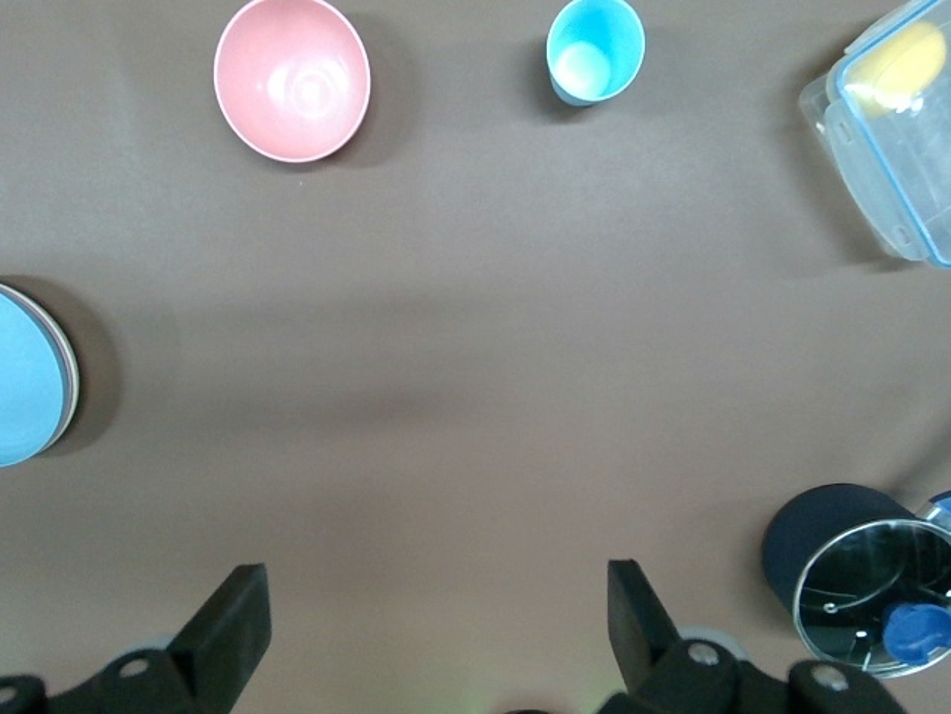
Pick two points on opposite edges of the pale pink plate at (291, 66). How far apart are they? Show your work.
Real size ≈ 13.4 cm
Edge pixels: (214, 81), (369, 81)
Apparent size = 369 − 214 = 155 px
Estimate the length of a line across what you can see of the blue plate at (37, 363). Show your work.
Real size ≈ 14.8 cm
Edge pixels: (39, 308), (39, 451)
Apparent size = 451 − 308 = 143 px
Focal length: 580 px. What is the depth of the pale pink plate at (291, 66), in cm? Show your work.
Distance = focal length × real size / apparent size = 580 × 13.4 / 155 = 50.1 cm
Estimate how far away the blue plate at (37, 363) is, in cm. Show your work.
Distance = focal length × real size / apparent size = 580 × 14.8 / 143 = 60.0 cm
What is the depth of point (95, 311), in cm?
59.0
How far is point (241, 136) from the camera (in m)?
0.50
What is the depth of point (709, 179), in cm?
53.8
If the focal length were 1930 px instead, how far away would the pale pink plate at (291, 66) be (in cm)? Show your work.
Distance = focal length × real size / apparent size = 1930 × 13.4 / 155 = 166.9 cm
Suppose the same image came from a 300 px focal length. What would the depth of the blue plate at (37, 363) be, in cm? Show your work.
Distance = focal length × real size / apparent size = 300 × 14.8 / 143 = 31.0 cm
